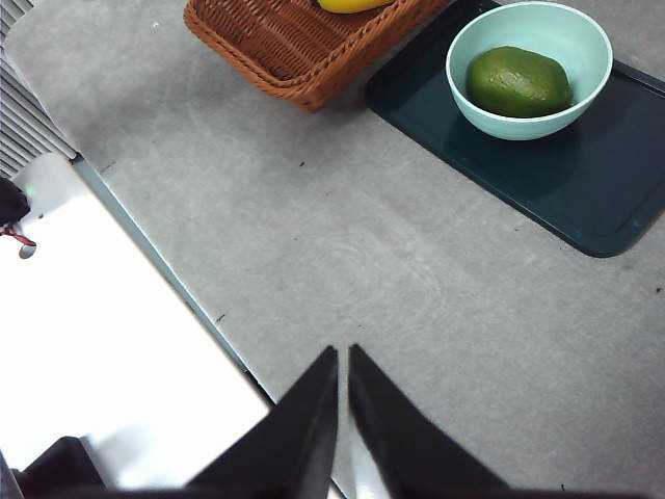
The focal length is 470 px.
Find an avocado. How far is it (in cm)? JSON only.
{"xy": [519, 82], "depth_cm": 36.0}
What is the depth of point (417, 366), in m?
0.34
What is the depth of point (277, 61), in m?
0.49
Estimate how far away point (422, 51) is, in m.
0.46
